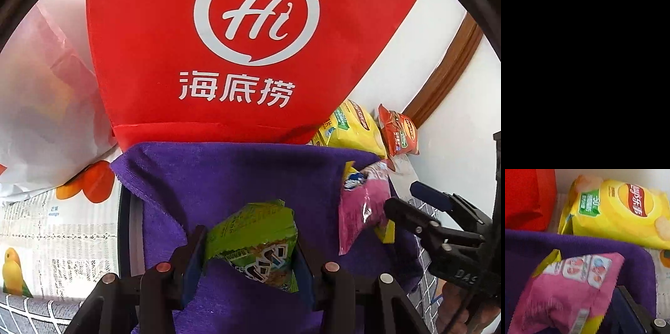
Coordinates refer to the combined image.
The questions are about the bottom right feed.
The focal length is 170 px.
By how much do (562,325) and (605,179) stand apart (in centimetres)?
22.3

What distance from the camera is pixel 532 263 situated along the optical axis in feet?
0.685

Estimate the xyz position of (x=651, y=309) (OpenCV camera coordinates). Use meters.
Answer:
(0.071, 0.063, 0.169)

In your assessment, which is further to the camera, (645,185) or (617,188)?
(645,185)

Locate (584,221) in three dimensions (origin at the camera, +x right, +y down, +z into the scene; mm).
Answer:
(-4, -38, 216)

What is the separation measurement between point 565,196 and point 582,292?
0.209 metres

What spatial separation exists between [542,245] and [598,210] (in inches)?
3.41

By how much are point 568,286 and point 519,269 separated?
0.319 ft

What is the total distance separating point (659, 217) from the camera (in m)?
0.239

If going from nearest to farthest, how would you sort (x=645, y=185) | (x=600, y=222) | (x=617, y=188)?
1. (x=600, y=222)
2. (x=617, y=188)
3. (x=645, y=185)

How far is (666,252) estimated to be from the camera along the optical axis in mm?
253

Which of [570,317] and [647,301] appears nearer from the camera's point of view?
[570,317]

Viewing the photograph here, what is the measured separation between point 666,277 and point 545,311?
0.585 feet

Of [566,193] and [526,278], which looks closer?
[526,278]

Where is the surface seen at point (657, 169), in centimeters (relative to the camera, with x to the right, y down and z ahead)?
(13.9, -14.9, 27.5)

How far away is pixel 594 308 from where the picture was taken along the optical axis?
14.4 cm

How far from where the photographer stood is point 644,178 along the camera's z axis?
0.956 feet

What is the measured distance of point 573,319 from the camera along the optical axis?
0.135 meters

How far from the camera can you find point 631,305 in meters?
0.092

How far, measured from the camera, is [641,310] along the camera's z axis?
0.286 ft

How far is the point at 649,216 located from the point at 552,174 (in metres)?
0.158

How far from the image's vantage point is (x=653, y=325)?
0.076 meters

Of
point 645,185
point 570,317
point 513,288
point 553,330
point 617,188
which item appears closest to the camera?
point 570,317
